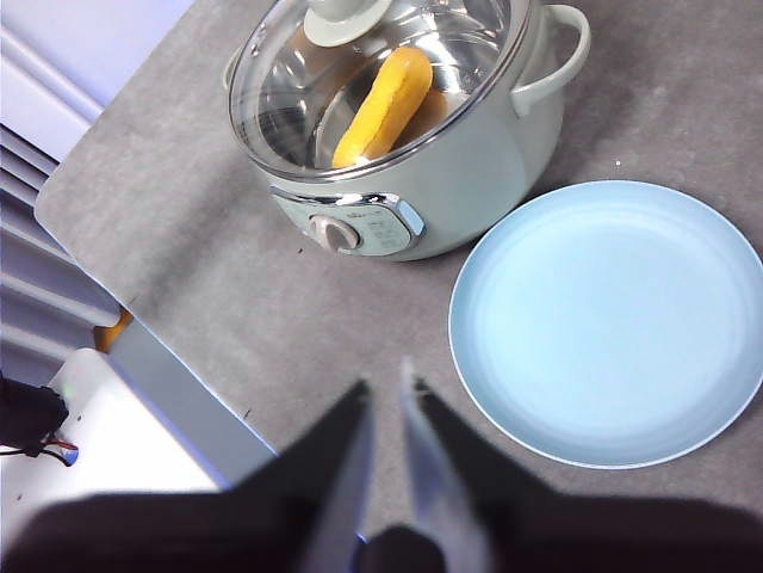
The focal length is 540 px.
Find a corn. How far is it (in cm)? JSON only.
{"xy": [384, 106], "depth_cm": 43.0}
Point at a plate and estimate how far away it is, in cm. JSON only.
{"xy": [608, 322], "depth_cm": 36.7}
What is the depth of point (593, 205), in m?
0.397
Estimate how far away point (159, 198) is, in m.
0.643
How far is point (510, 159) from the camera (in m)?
0.372
